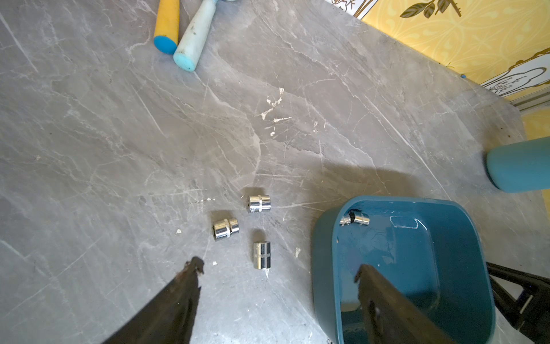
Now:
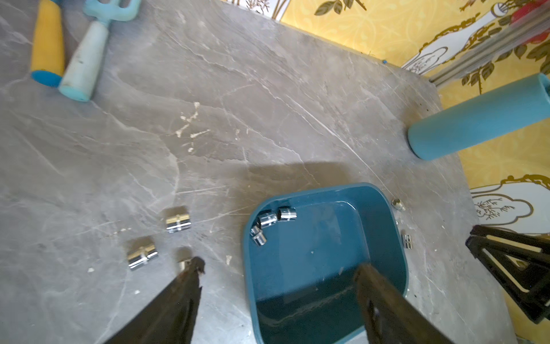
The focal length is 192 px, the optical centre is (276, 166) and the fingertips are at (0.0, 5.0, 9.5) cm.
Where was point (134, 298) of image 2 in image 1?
[211, 268]
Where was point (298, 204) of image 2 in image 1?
[370, 210]
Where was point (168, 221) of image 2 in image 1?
[251, 200]
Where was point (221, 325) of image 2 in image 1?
[285, 318]
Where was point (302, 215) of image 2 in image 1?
[373, 223]
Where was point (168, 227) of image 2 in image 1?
[250, 206]
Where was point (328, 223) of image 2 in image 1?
[396, 238]
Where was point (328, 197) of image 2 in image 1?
[401, 209]
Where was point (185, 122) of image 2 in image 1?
[270, 106]
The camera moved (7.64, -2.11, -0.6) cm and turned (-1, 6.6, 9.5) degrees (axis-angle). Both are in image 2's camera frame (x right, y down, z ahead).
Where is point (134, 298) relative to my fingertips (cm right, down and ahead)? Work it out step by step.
In image 1: (211, 268)
Lens distortion: small
Corrected for the turn = (211, 268) rotated by (1, -6.6, -9.5) degrees = (205, 279)
Disparity in x = 205 - 134 = 71 px
Pixels from centre = 205 - 276 = -71 px
Depth = (focal length * move right - pixels from centre * move ahead) / disparity = (192 * 7.64 - (-71) * (-0.6)) / 71 = (1466.88 - 42.6) / 71 = 1424.28 / 71 = 20.1 cm
Right of the camera ≈ -14.9 cm
Down from the camera ≈ 12.9 cm
From the fingertips = (right, down, depth) - fingertips = (-14.9, 12.9, 20.1) - (0.0, 5.0, 9.5) = (-14.9, 7.9, 10.6) cm
Between the fingers? no
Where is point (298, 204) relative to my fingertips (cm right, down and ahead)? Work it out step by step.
In image 1: (370, 210)
Lens distortion: small
Corrected for the turn = (370, 210) rotated by (1, -6.6, -9.5) degrees = (349, 191)
Disparity in x = 349 - 298 = 51 px
Pixels from centre = 349 - 276 = 73 px
Depth = (focal length * move right - pixels from centre * move ahead) / disparity = (192 * 7.64 - 73 * (-0.6)) / 51 = (1466.88 - (-43.8)) / 51 = 1510.68 / 51 = 29.6 cm
Right of the camera ≈ 3.5 cm
Down from the camera ≈ 5.4 cm
From the fingertips = (right, down, depth) - fingertips = (3.5, 5.4, 29.6) - (0.0, 5.0, 9.5) = (3.5, 0.4, 20.1) cm
Between the fingers? no
